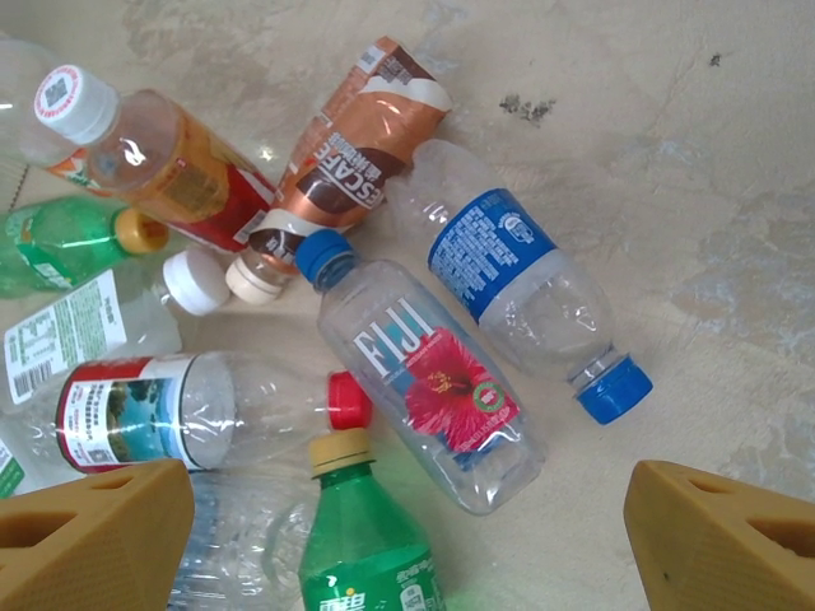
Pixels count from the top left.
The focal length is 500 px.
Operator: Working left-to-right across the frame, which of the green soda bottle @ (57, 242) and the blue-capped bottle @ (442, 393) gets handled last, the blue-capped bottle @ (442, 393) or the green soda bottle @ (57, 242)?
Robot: the blue-capped bottle
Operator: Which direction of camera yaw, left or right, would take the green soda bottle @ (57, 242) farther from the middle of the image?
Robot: right
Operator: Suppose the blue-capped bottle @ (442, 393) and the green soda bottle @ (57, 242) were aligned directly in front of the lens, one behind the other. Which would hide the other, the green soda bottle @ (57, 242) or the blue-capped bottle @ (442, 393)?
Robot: the blue-capped bottle
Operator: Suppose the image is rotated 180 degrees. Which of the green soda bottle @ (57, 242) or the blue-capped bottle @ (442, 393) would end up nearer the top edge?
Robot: the blue-capped bottle
